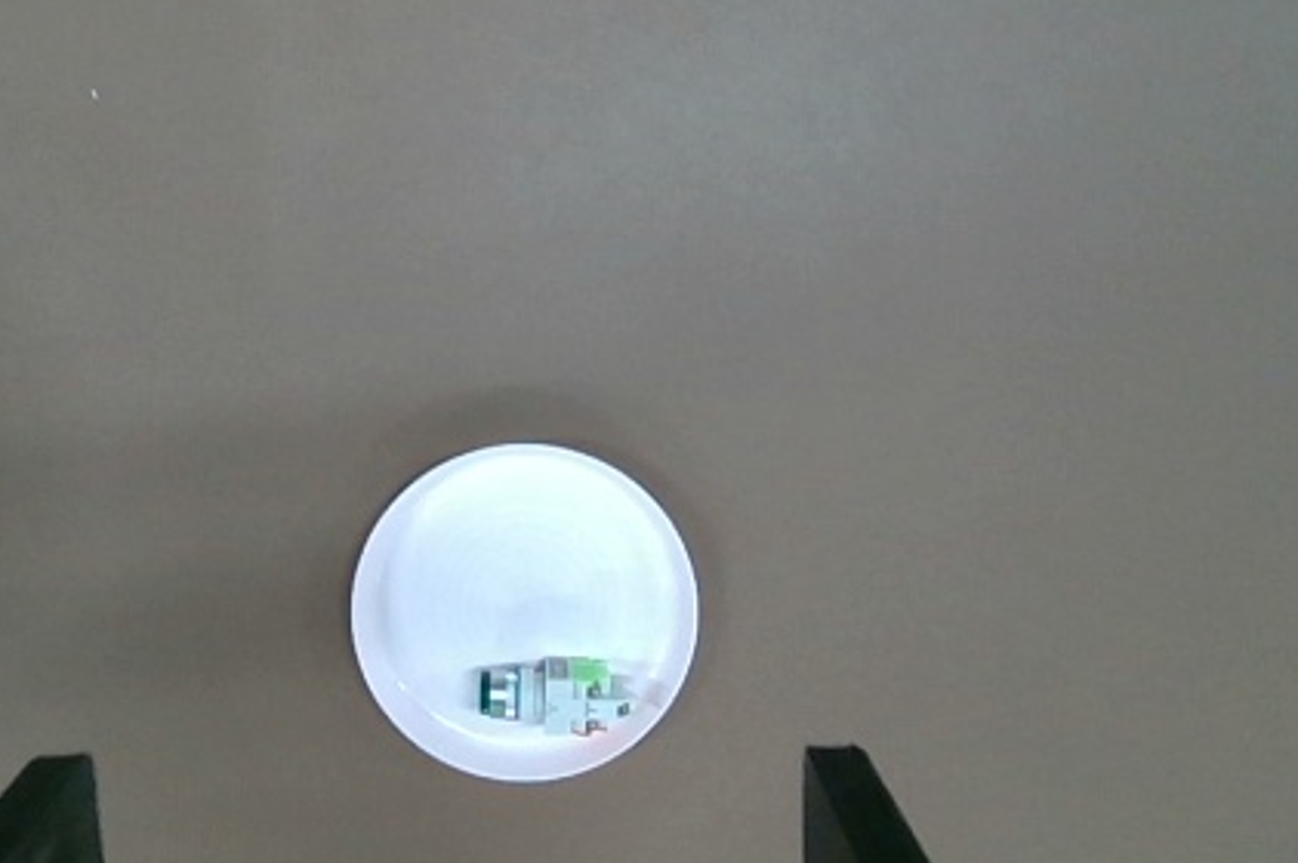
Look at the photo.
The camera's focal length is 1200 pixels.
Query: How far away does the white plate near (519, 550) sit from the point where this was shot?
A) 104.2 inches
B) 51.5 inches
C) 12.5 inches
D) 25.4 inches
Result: D
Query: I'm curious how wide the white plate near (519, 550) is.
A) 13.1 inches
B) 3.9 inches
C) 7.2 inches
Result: C
